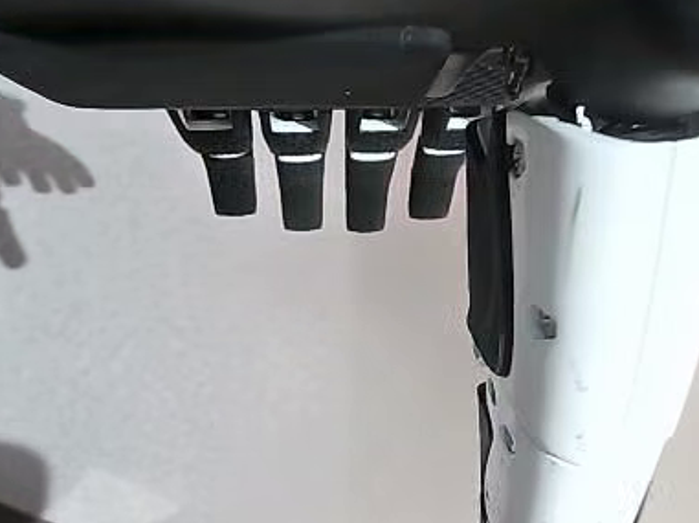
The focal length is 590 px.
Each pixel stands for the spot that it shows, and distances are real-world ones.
The distance separating the point at (48, 492) and the point at (13, 375) is roughly 13.4 cm.
The point at (455, 292) and the point at (400, 221) sit about 21.5 cm from each other.
The point at (336, 433) sits 92.0 cm from the camera.
